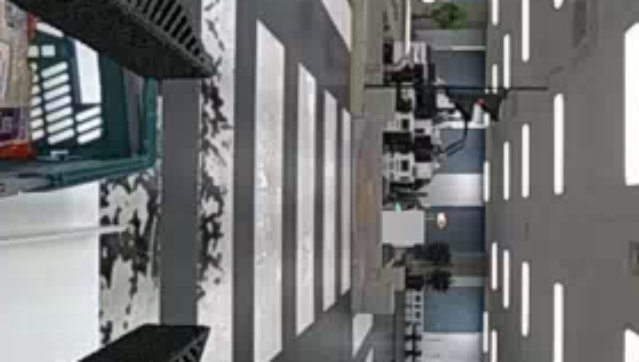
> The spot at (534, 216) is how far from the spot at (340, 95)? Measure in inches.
Roughly 153.9 inches.
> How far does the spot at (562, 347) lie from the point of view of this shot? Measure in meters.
Roughly 5.672 meters.
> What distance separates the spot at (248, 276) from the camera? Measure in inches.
Roughly 121.0 inches.
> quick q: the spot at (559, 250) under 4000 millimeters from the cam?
Nope.
